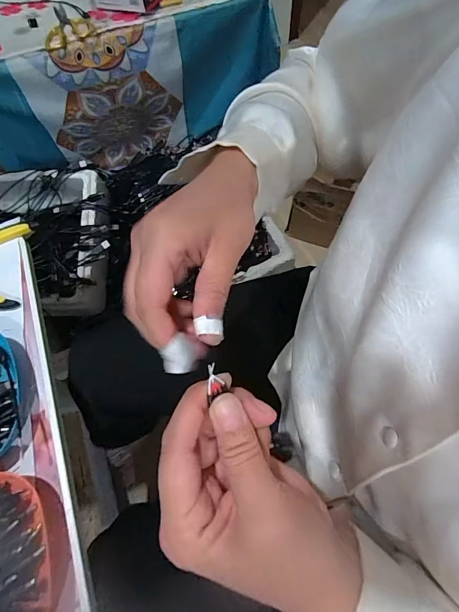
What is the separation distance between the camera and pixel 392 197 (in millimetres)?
237

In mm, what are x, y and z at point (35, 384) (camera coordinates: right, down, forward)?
(-197, 73, 380)

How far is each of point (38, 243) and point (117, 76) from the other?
0.36 metres

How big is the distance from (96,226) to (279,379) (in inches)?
18.38

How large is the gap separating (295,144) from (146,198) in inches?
20.49

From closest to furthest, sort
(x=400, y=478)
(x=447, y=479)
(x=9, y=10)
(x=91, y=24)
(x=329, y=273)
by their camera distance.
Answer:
(x=447, y=479) < (x=400, y=478) < (x=329, y=273) < (x=91, y=24) < (x=9, y=10)

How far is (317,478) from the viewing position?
30.5 cm

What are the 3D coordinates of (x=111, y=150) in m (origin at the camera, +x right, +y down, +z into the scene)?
(-0.304, -0.405, 0.874)

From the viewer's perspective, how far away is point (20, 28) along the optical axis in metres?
0.62

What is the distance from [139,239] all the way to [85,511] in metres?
0.77

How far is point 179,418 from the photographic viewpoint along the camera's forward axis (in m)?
0.20

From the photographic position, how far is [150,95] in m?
0.74

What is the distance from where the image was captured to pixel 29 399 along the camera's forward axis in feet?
1.22

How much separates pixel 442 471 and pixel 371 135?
240 mm

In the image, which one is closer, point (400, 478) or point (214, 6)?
point (400, 478)

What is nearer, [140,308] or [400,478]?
[140,308]

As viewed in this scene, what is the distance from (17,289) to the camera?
0.43 meters

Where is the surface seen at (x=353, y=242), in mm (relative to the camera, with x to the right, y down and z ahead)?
(88, -49, 264)

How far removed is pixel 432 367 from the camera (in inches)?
8.63

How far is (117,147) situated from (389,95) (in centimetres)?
77.9

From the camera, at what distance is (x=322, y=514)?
0.736 ft

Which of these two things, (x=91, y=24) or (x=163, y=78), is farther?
(x=163, y=78)

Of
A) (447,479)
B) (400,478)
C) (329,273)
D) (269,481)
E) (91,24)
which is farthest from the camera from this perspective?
(91,24)
